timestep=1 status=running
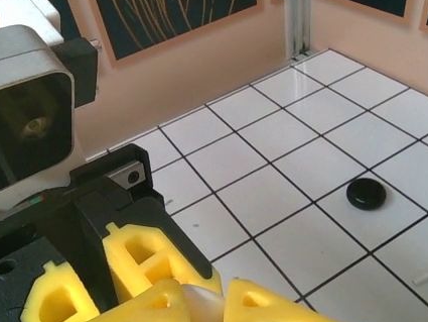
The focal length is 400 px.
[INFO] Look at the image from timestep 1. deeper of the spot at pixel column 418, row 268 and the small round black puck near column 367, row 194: The small round black puck near column 367, row 194.
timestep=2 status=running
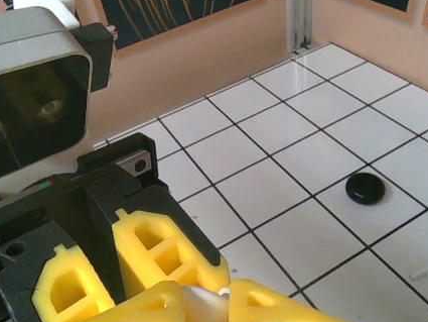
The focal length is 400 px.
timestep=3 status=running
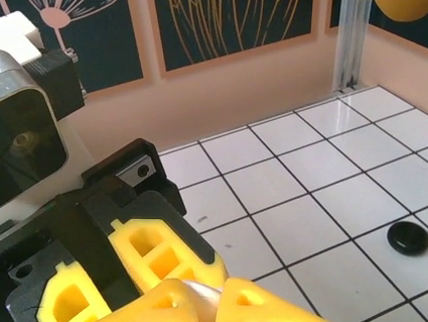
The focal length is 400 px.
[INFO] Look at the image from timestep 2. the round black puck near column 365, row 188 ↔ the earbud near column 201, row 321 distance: 47.7 cm.
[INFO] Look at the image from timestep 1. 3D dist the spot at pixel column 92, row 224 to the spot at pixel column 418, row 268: 42.7 cm.
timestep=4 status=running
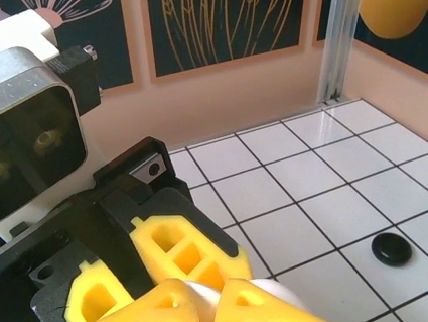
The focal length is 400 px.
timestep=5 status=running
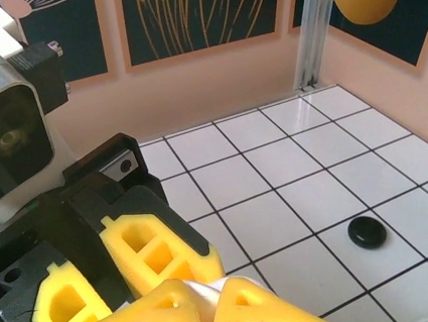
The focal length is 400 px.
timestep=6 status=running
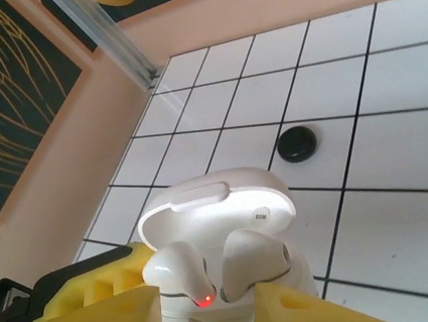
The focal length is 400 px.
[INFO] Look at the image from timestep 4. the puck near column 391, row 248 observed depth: 52.4 cm.
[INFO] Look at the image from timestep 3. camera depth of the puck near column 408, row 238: 50.6 cm.
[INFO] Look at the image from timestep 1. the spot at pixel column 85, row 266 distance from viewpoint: 15.9 cm.
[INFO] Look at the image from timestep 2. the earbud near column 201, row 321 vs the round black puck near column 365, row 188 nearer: The earbud.
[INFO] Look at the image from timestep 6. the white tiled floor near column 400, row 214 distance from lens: 38.9 cm.
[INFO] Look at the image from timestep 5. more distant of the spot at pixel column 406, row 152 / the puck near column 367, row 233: The spot at pixel column 406, row 152.
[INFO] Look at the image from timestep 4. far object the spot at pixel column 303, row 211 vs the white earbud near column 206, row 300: The spot at pixel column 303, row 211.
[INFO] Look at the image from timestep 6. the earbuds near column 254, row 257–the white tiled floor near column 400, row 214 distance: 33.5 cm.
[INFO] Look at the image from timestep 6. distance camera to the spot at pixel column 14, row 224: 62.7 cm.
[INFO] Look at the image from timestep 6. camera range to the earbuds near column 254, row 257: 10.1 cm.
